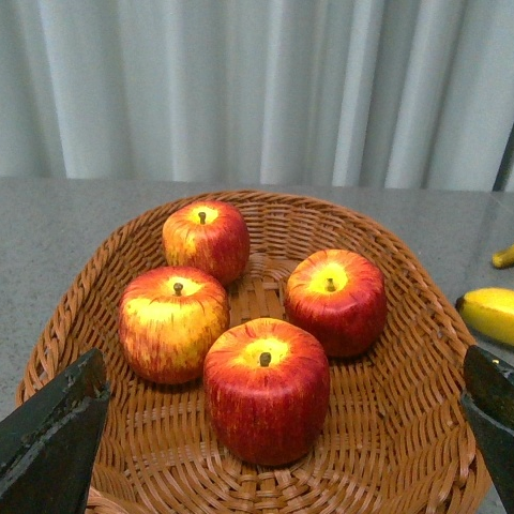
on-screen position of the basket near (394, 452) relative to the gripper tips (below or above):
below
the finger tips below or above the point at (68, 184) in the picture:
below
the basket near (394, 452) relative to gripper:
8 cm right / 13 cm down / 7 cm forward
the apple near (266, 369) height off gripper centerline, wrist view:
8 cm down
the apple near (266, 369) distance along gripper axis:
7 cm
